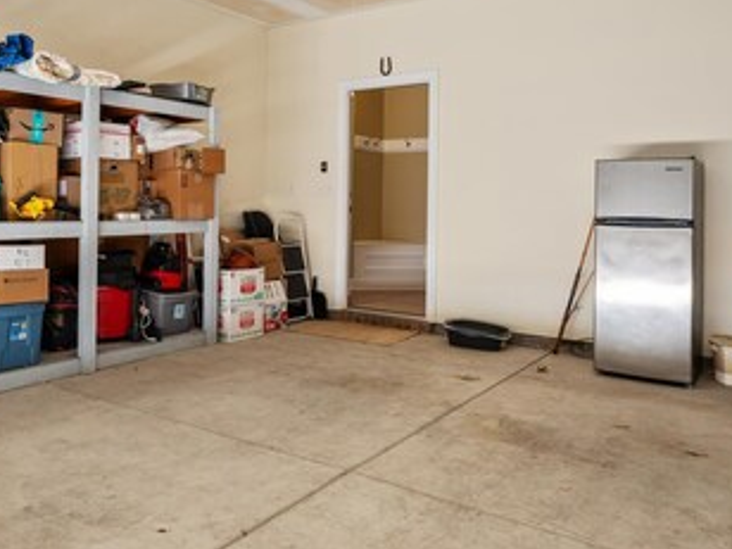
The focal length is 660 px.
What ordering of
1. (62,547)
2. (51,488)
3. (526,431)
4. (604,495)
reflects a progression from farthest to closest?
(526,431)
(604,495)
(51,488)
(62,547)

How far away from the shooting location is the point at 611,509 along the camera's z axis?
115 inches

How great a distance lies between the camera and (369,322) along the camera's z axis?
6657 mm

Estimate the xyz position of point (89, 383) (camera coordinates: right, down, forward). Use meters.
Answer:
(-1.76, 0.70, 4.01)

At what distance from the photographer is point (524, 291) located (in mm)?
5960

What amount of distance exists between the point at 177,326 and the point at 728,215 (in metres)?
4.07

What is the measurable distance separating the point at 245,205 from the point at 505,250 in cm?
257

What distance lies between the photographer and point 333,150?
21.8 ft

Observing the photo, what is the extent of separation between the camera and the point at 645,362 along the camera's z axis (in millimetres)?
5000

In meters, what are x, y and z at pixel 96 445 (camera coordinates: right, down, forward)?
(-1.29, 0.81, 3.05)

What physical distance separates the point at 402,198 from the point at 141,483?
7.28m

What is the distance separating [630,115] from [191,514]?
14.8 feet

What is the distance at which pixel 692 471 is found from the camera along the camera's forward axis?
339 cm

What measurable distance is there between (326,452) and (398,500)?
20.7 inches

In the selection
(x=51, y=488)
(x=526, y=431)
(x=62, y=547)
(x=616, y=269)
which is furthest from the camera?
(x=616, y=269)

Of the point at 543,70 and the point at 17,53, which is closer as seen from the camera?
the point at 17,53

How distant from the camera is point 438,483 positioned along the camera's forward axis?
2.99 m

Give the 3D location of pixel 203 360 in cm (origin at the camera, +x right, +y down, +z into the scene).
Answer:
(-122, 62, 478)

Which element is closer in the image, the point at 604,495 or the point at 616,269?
the point at 604,495

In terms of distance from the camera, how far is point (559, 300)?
230 inches

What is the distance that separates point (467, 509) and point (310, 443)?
2.79 ft

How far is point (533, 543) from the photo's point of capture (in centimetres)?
258
